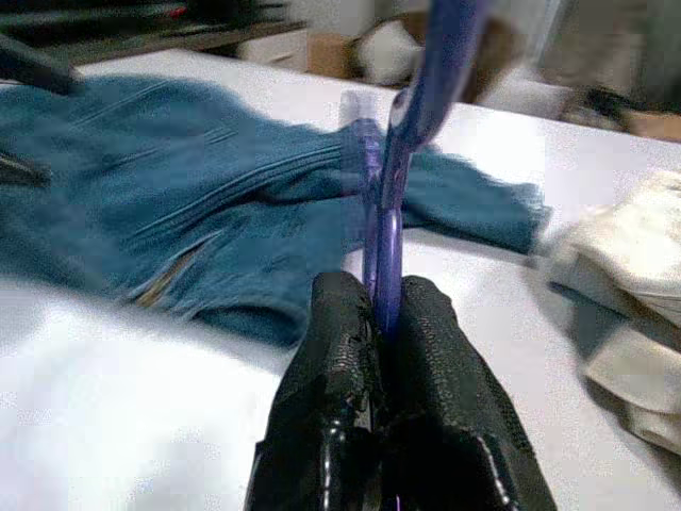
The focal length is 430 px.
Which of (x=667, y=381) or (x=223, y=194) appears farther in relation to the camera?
(x=223, y=194)

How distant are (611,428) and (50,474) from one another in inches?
9.80

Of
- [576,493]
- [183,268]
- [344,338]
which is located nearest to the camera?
[344,338]

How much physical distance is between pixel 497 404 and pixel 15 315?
26.9cm

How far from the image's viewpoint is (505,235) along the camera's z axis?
32.2 centimetres

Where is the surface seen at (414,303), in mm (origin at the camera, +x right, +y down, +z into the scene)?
(14, 9, 80)

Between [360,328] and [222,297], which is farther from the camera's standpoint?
[222,297]

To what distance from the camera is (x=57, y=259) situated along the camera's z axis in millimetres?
255

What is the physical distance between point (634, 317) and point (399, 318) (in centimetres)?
20.0

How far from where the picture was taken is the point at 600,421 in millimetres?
210

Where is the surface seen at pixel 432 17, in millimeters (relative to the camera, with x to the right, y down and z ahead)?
(13, -32, 58)

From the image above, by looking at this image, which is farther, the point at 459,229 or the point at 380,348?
the point at 459,229

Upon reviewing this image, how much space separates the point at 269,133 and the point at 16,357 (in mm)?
289

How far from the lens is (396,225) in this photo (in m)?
0.090

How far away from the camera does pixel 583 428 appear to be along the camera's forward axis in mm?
206

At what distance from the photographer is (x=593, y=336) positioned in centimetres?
25.5

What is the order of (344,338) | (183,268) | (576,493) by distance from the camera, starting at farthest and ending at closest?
(183,268) → (576,493) → (344,338)

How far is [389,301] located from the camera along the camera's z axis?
0.082m

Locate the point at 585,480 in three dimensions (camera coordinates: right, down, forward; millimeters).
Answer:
(106, 98, 185)

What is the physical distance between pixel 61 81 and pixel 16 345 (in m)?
0.147

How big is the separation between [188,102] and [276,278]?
0.830ft

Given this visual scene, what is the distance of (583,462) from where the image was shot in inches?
7.54

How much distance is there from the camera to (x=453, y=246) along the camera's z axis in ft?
1.070
